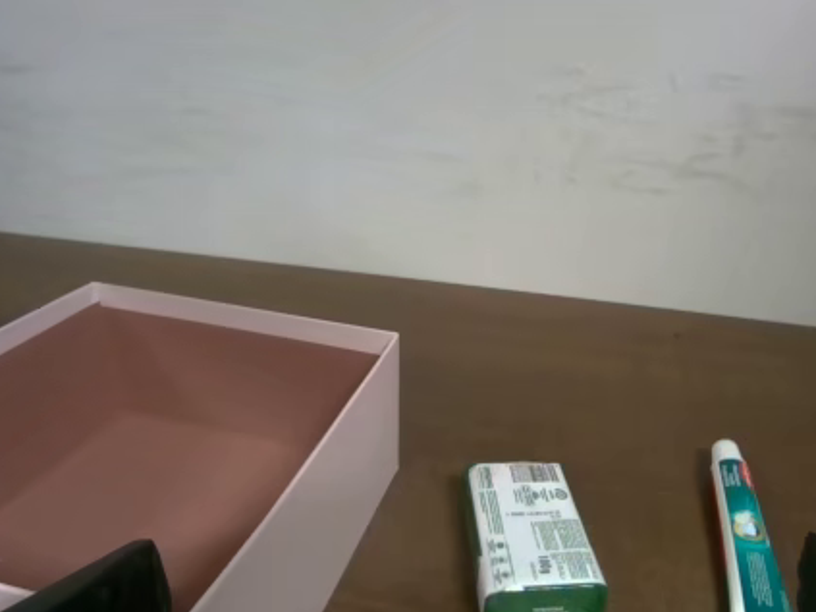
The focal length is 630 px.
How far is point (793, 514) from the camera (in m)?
0.37
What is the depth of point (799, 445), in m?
0.43
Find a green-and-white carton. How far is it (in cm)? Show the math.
Pixel: (539, 572)
Opposite edges: (476, 550), (585, 536)
Size in the image = sqrt((585 - 476)**2 + (550 - 536)**2) = 110 px
Physical size ~ 5.3 cm
Distance from the camera = focal length * physical size / size in the image = 630 * 5.3 / 110 = 30.4 cm
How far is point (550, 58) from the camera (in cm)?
53.2
